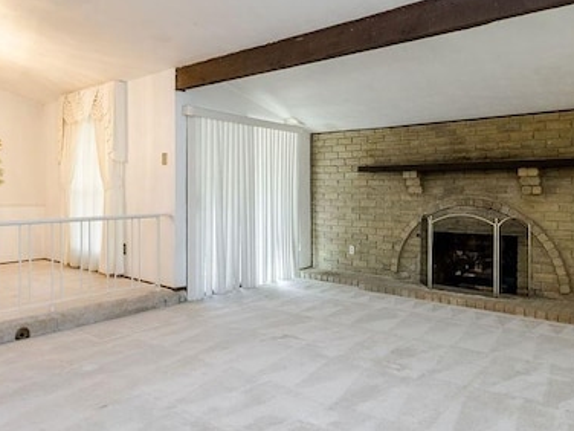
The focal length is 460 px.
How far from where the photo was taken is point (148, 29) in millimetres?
3876

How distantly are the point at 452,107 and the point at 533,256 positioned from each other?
1.74m

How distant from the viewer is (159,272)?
4963mm

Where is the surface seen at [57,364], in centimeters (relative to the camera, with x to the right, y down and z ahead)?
(-159, 102, 317)

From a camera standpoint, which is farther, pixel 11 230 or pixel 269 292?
pixel 11 230

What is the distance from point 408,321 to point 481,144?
2193 mm

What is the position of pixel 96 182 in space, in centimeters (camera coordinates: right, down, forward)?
(-243, -42, 578)

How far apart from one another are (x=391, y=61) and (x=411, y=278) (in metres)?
2.68

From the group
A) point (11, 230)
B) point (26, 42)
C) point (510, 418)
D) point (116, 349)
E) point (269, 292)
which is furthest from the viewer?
point (11, 230)

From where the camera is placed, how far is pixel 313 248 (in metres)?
6.56

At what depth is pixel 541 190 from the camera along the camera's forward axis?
4.79m

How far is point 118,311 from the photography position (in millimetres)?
4318

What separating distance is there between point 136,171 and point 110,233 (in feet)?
2.79

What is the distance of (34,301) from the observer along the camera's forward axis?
13.9 ft

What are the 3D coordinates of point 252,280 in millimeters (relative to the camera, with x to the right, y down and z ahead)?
(-427, 777, 5630)

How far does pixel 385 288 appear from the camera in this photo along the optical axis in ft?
17.7

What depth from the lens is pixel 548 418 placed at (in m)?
2.58

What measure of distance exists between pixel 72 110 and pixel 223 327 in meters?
3.73

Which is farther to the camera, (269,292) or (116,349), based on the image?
(269,292)

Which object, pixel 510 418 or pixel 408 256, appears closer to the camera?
pixel 510 418

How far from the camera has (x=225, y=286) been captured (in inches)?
208

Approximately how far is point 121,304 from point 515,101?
429 centimetres

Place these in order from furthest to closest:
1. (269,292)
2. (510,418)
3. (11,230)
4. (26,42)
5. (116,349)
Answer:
1. (11,230)
2. (269,292)
3. (26,42)
4. (116,349)
5. (510,418)
